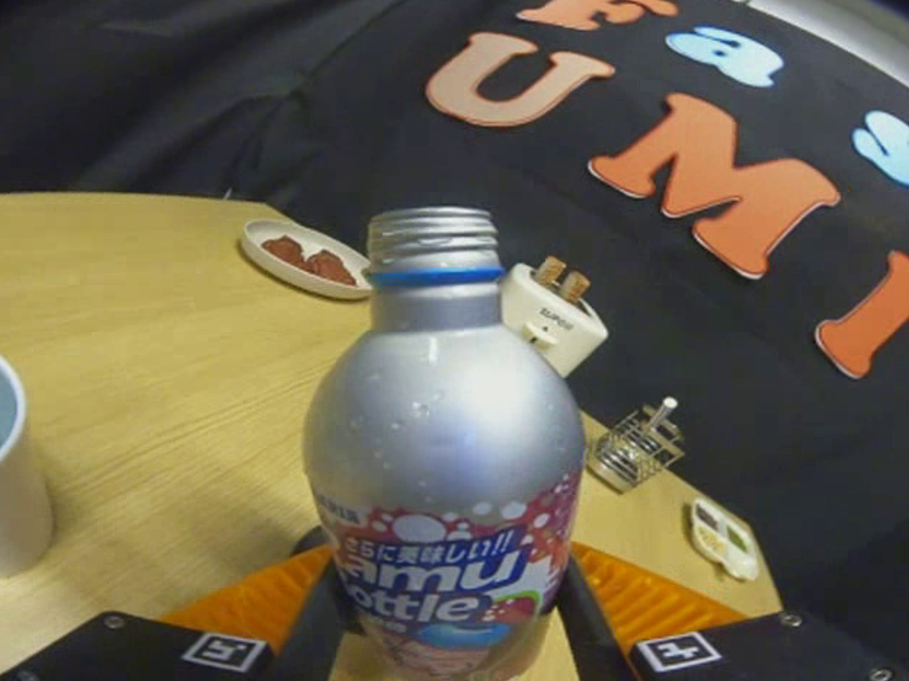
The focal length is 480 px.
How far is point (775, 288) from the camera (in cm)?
59.2
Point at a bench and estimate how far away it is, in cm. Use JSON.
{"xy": [138, 323], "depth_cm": 32.0}
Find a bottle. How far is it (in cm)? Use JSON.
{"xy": [441, 454], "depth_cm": 8.5}
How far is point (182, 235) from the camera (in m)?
0.47
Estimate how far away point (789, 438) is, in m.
0.65
